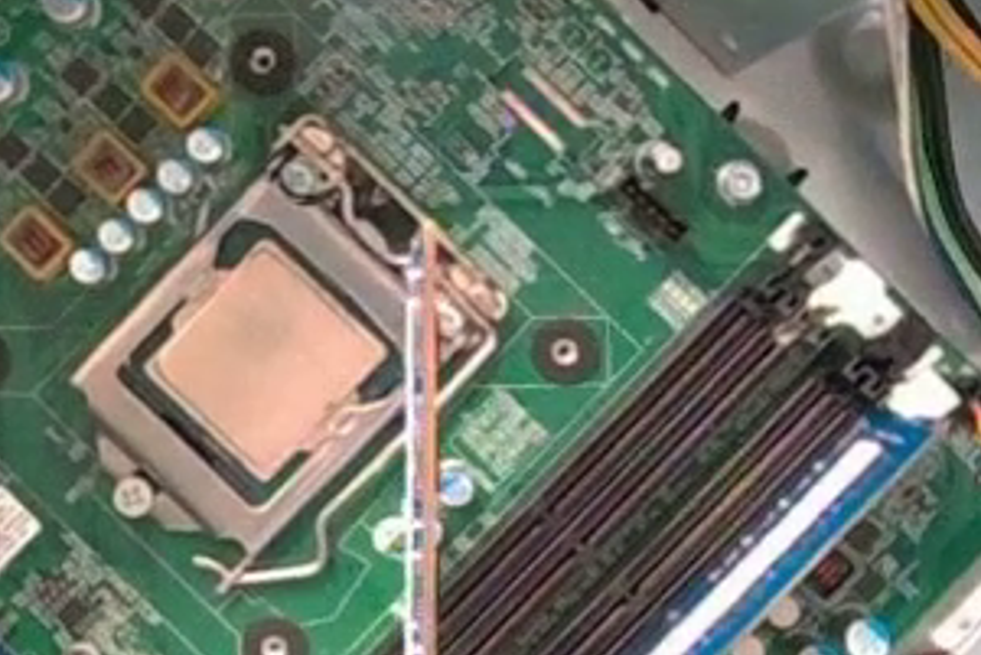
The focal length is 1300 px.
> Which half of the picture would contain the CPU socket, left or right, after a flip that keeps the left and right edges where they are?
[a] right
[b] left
b
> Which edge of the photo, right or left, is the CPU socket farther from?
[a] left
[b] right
b
